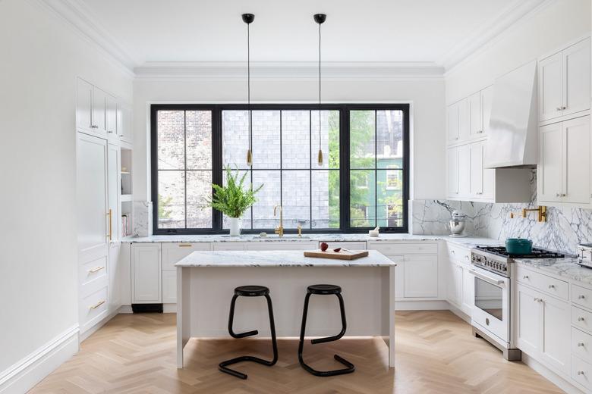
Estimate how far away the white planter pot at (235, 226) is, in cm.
579.7
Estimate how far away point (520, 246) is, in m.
3.896
